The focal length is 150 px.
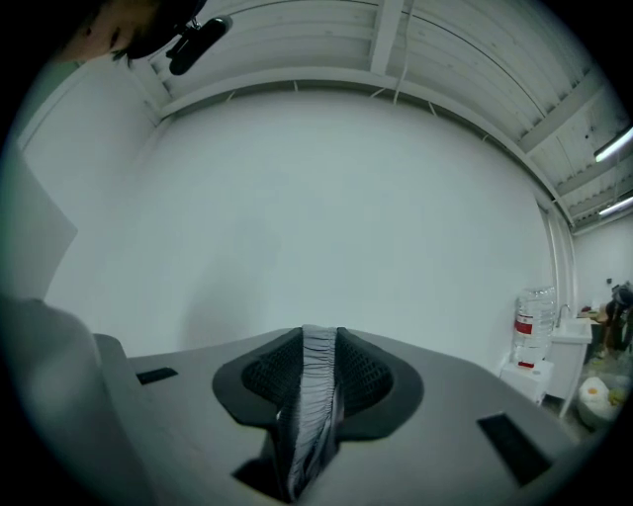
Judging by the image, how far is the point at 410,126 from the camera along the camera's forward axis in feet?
1.200

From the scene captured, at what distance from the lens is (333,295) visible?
0.730 ft

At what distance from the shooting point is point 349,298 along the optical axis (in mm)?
222
